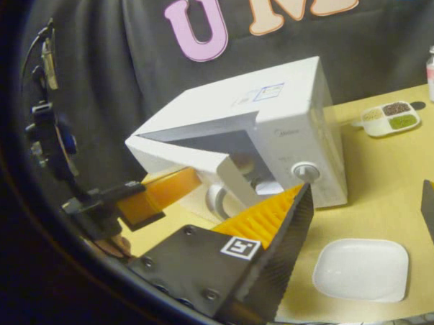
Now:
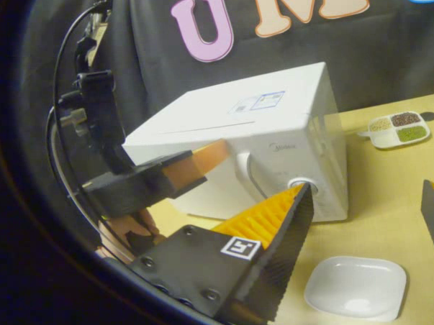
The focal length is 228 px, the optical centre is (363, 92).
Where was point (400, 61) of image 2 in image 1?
[389, 54]
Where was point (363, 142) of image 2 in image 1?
[358, 131]
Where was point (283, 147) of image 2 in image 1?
[287, 132]
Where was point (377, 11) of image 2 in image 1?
[366, 7]
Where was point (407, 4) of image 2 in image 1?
[395, 0]
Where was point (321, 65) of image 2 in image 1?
[316, 59]
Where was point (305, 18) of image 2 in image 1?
[297, 16]
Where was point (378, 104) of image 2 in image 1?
[370, 96]
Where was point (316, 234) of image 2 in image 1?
[319, 219]
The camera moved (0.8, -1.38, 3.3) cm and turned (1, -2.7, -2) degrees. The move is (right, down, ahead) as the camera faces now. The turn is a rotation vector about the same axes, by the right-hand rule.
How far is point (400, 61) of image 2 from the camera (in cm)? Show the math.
Same point in image 1: (389, 54)
Lens distortion: too large to triangulate
Depth ≈ 68.7 cm
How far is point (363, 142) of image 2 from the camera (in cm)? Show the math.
Same point in image 1: (358, 131)
Lens distortion: too large to triangulate
Depth ≈ 56.9 cm
